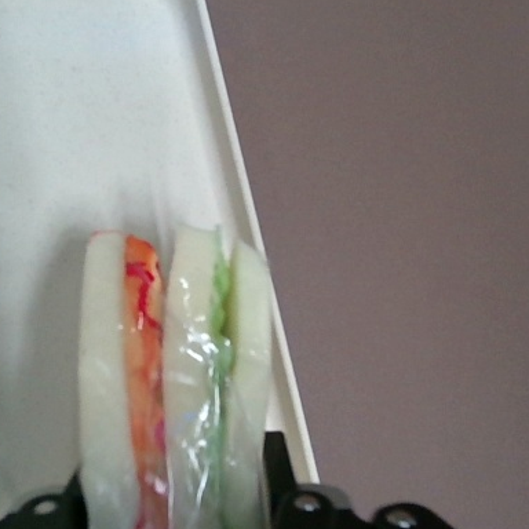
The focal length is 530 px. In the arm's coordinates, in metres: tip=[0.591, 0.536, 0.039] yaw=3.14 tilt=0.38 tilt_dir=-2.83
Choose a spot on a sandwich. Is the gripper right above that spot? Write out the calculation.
Sandwich: at (174, 397)
Where the gripper would land: (194, 454)
Gap right in the image ≈ -0.008 m
Gap up in the image ≈ 0.019 m
Image right, in the arm's axes = (cos(yaw), sin(yaw)) = (cos(3.14), sin(3.14)) = (-1.000, 0.002)
Image up, in the arm's axes = (-sin(yaw), cos(yaw)) = (-0.002, -1.000)
Move = gap right × image right + gap up × image up = -0.008 × (-1.000, 0.002) + 0.019 × (-0.002, -1.000) = (0.008, -0.019) m
Goal = tip + move = (0.591, 0.536) + (0.008, -0.019) = (0.599, 0.517) m
Distance to move = √(0.008² + (-0.019)²) = 0.021 m
Lined up (within 0.02 m)? 0.021 ≥ 0.02, so no
